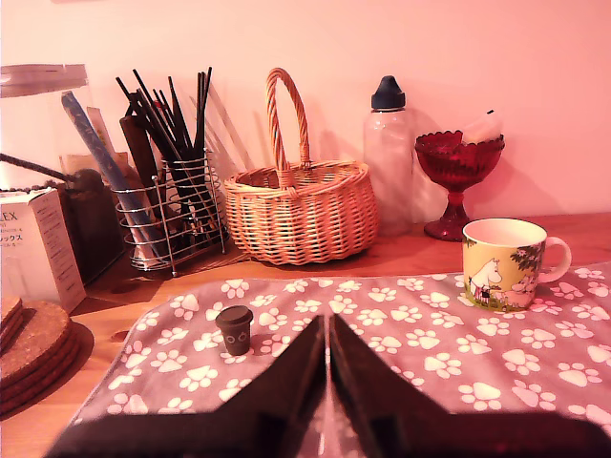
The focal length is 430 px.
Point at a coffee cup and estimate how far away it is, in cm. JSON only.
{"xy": [518, 250], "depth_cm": 40.8}
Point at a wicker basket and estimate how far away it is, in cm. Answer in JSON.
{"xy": [310, 212], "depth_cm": 54.6}
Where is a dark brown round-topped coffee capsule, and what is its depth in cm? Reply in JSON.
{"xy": [234, 320], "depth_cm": 38.8}
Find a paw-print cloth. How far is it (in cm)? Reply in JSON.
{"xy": [541, 358], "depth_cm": 37.0}
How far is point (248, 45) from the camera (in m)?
0.640
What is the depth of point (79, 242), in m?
0.561
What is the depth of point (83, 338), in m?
0.461
